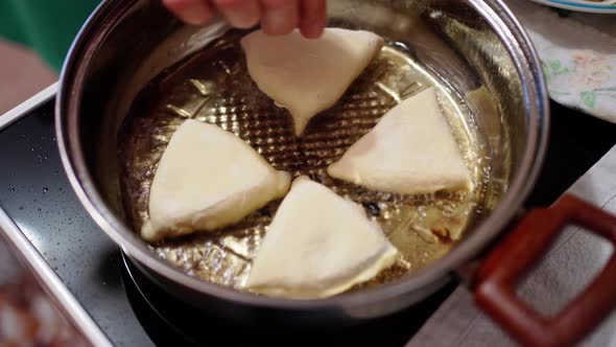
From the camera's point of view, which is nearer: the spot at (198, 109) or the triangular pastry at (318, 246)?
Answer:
the triangular pastry at (318, 246)
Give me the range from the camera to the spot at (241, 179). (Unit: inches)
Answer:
about 18.1 inches
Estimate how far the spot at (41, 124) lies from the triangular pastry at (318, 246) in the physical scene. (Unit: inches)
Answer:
about 8.3 inches
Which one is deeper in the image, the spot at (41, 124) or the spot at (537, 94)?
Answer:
the spot at (41, 124)
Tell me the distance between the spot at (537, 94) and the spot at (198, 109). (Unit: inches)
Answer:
about 8.4 inches
